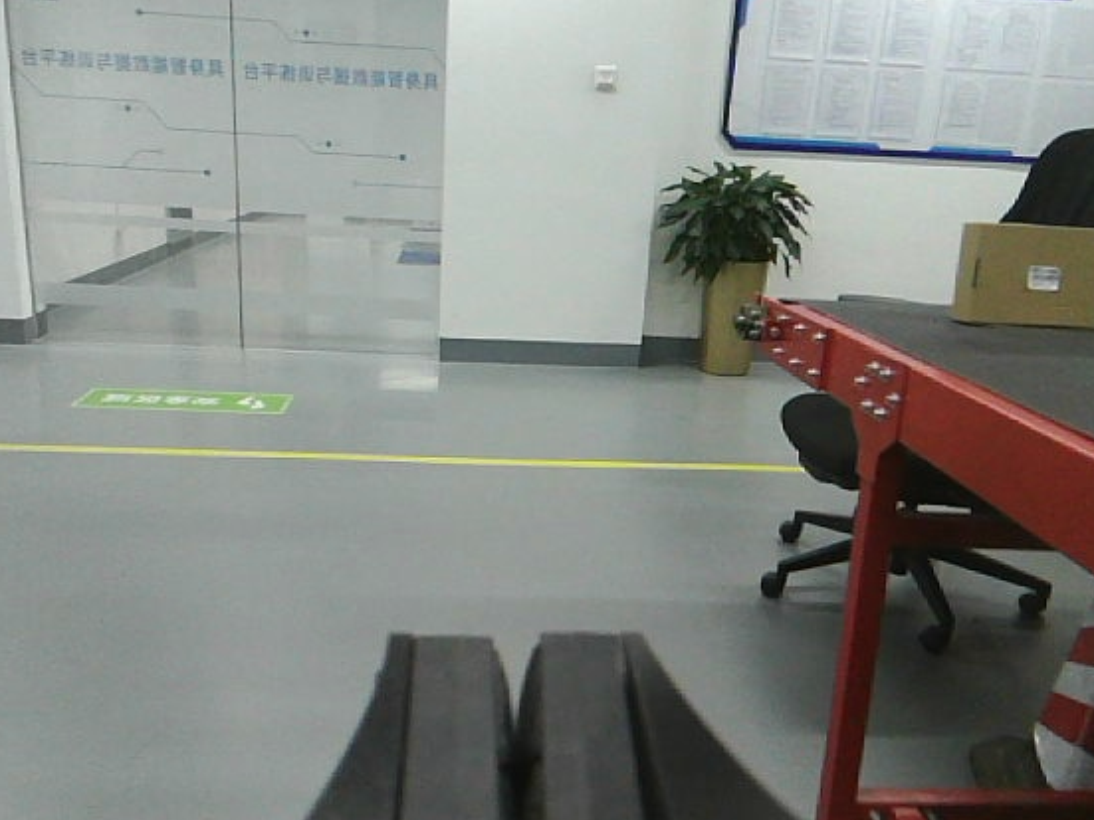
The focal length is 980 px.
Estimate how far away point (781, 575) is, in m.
2.30
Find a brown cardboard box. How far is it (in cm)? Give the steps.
Pixel: (1027, 274)
Edges: (1036, 323), (1040, 226)
Apparent span = √((1040 − 1036)² + (323 − 226)²) = 97 px
Actual span ≈ 14.3 cm
Depth = focal length × actual span ÷ apparent span = 980 × 14.3 ÷ 97 = 144.5 cm
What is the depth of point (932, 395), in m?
1.14
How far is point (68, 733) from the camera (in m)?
1.67
